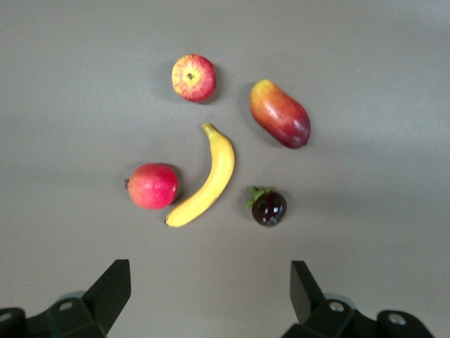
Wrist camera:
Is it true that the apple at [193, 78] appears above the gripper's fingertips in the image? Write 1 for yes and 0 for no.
1

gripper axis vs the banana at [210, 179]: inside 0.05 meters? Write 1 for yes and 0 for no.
1

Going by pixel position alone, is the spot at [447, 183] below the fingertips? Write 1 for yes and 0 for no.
0

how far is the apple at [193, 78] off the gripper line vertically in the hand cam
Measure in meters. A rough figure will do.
up: 0.18

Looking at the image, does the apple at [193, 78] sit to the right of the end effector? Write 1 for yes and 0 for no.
0

